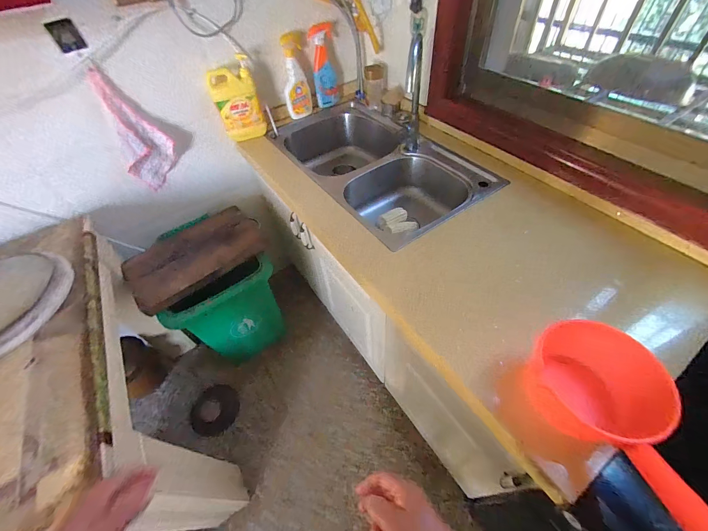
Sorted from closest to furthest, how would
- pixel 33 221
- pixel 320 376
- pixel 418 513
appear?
pixel 418 513 → pixel 33 221 → pixel 320 376

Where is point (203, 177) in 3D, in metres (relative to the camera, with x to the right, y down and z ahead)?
(-0.586, -0.342, 1.170)

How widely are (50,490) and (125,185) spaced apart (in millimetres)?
899

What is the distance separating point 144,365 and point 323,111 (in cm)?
131.6

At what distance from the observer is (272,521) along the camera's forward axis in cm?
104.9

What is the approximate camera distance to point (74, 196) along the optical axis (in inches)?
40.23

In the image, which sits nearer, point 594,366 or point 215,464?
point 594,366

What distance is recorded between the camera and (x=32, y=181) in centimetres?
94.6

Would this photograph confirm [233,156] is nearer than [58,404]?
No

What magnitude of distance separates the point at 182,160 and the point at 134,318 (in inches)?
26.41

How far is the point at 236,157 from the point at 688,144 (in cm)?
132.4

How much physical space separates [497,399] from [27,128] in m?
1.357

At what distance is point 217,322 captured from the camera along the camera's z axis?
1130 mm

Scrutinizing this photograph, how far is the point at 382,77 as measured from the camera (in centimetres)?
115.3

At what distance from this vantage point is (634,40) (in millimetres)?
1103

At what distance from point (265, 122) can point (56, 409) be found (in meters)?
0.985

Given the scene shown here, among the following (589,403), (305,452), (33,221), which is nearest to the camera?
(589,403)

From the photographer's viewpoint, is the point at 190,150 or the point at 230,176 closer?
the point at 190,150

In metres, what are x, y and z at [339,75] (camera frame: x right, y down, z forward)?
(-0.057, -0.757, 1.203)

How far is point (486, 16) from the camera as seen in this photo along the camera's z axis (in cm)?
83.5

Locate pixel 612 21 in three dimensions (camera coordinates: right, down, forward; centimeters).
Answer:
(95.1, -89.9, 110.8)

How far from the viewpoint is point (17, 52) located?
28.47 inches

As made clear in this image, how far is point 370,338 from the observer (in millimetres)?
1050
